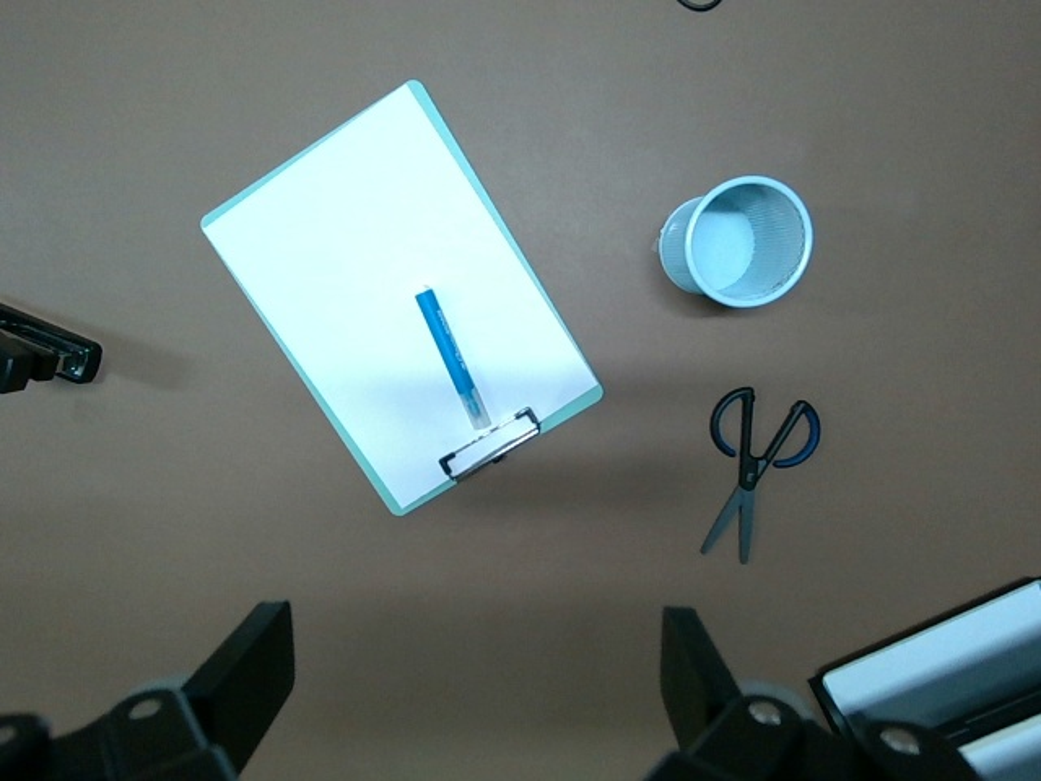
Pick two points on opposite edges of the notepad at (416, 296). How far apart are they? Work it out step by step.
Real size ≈ 22.0 cm
Opposite edges: (299, 374), (510, 236)
Size in pixels = sqrt((510 - 299)^2 + (374 - 236)^2) = 252 px
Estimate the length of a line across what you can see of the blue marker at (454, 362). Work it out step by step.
Real size ≈ 12.8 cm
Opposite edges: (423, 292), (483, 427)
Size in pixels = sqrt((483 - 423)^2 + (427 - 292)^2) = 148 px
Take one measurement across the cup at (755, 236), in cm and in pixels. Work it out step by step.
Real size ≈ 10.9 cm
Opposite edges: (674, 281), (806, 210)
Size in pixels = sqrt((806 - 674)^2 + (281 - 210)^2) = 150 px
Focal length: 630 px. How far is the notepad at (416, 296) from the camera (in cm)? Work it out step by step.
Distance = focal length * real size / size in pixels = 630 * 22.0 / 252 = 55.0 cm
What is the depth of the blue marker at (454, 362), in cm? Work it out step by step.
Distance = focal length * real size / size in pixels = 630 * 12.8 / 148 = 54.5 cm
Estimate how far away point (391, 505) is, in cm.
57.4
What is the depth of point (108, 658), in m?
0.60
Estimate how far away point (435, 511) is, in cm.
57.7
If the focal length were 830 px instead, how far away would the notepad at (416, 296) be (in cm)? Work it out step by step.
Distance = focal length * real size / size in pixels = 830 * 22.0 / 252 = 72.5 cm
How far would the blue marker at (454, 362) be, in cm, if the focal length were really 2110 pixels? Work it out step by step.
Distance = focal length * real size / size in pixels = 2110 * 12.8 / 148 = 182.5 cm
